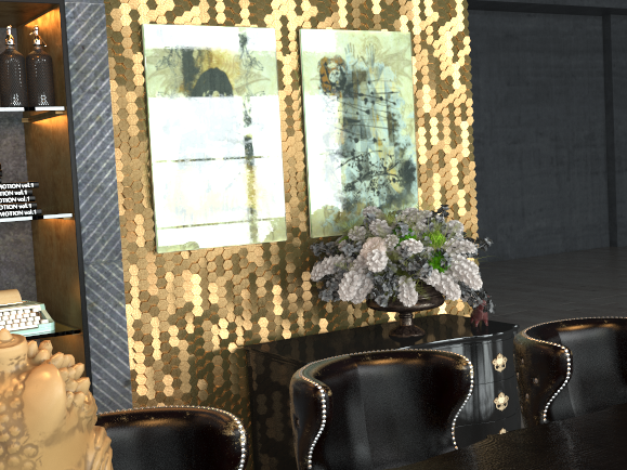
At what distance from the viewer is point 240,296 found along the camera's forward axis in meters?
4.80

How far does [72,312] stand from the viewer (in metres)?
4.14

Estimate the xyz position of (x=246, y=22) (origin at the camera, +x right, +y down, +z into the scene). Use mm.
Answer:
(-334, -1056, 4768)

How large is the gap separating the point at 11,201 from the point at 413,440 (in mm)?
2207

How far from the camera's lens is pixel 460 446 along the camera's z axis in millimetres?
4717

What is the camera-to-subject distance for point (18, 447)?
0.95 meters

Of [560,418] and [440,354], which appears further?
[560,418]

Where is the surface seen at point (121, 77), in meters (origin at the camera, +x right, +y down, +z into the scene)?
(-0.89, -0.73, 4.44)

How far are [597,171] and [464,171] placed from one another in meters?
11.1

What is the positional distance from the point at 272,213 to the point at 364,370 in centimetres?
241

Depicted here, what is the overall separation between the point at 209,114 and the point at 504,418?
210cm

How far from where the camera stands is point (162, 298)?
4.58 meters

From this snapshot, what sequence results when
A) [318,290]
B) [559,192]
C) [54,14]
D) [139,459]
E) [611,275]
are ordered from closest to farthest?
[139,459]
[54,14]
[318,290]
[611,275]
[559,192]

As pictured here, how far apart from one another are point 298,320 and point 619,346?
2345mm

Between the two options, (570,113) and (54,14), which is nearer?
(54,14)

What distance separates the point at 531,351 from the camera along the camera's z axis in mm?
2602

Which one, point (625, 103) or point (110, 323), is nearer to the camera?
point (110, 323)

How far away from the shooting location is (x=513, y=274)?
13.1 metres

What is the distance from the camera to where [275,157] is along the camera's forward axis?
15.9 ft

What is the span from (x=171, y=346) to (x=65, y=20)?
1.59m

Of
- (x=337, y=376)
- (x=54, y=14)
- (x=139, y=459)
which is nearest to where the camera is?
(x=139, y=459)

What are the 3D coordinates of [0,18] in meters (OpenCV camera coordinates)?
(-1.38, -0.95, 4.21)

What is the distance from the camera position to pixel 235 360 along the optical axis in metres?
4.79
